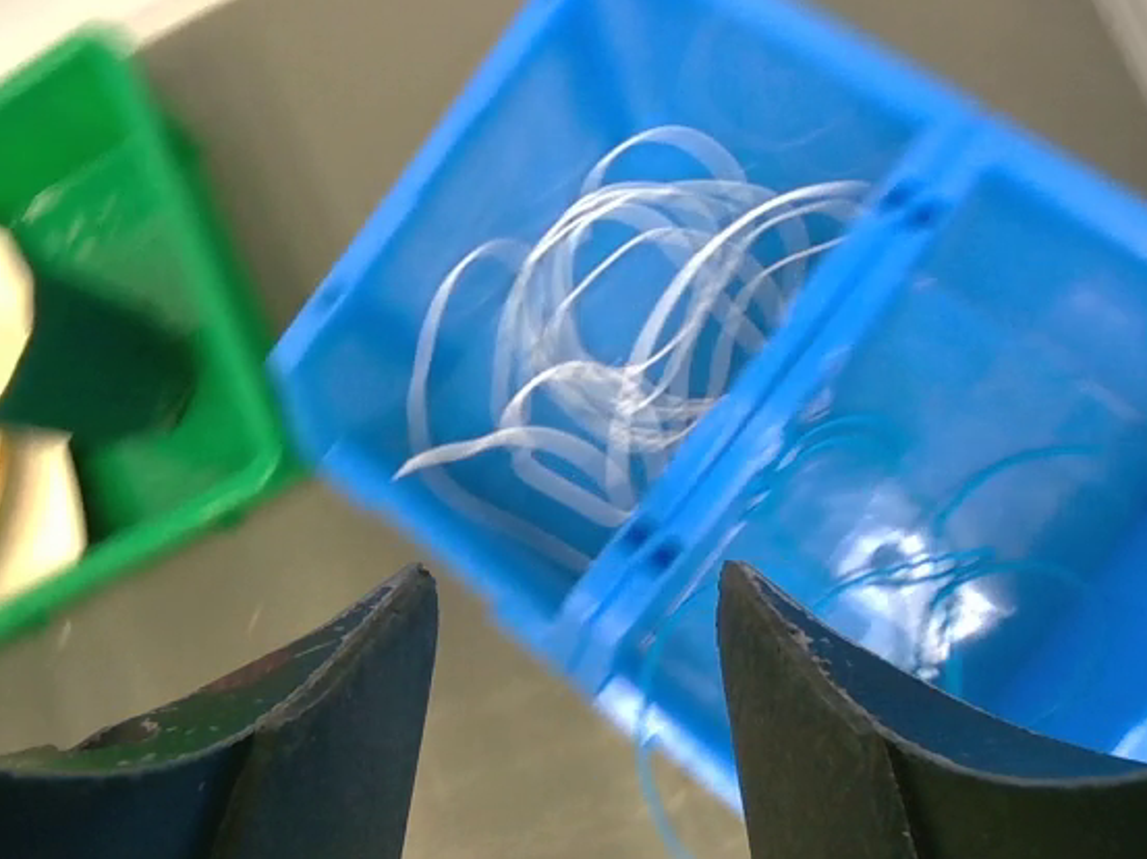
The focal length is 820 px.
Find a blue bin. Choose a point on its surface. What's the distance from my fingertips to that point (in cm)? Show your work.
Where the fingertips would meet: pixel (576, 578), depth ≈ 14.9 cm
Blue bin: pixel (996, 409), depth ≈ 34.5 cm
Ahead = object depth − fingertip depth = 34.5 − 14.9 = 19.6 cm
Right of the fingertips ≈ 17.4 cm
Down from the fingertips ≈ -4.5 cm
Distance = √(ahead² + right² + down²) = √(19.6² + 17.4² + (-4.5)²) = 26.6 cm
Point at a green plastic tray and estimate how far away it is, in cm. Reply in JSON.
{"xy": [65, 154], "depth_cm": 43.2}
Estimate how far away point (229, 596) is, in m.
0.411
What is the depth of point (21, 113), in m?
0.404
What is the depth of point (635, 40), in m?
0.324
